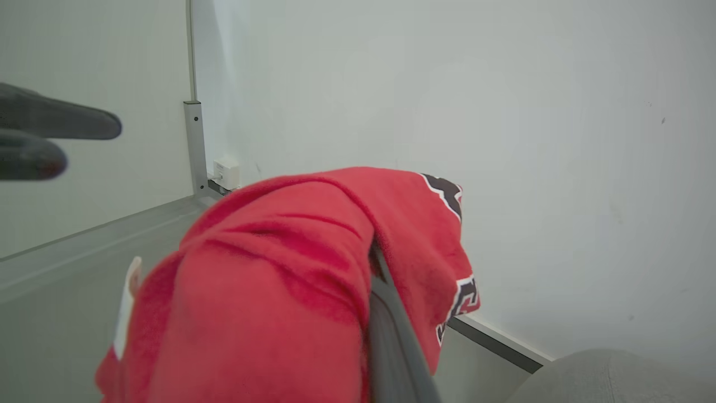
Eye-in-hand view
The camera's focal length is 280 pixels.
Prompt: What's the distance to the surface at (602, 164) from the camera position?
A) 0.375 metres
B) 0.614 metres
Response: A) 0.375 metres

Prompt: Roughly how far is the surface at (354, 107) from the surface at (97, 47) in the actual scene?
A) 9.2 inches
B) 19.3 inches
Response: B) 19.3 inches

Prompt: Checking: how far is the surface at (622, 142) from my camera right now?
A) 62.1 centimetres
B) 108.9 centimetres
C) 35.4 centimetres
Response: C) 35.4 centimetres

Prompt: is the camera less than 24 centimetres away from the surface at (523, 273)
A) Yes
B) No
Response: B) No

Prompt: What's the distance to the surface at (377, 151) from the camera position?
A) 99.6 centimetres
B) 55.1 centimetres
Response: B) 55.1 centimetres

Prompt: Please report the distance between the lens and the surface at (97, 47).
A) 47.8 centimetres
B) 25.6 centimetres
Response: A) 47.8 centimetres

